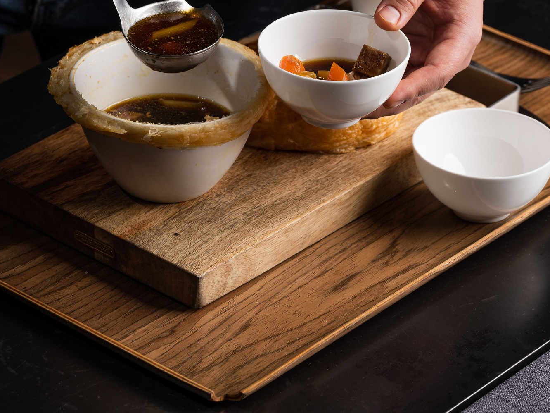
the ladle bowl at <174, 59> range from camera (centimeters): 93.0
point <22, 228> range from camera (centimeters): 98.1
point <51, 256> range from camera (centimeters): 95.1
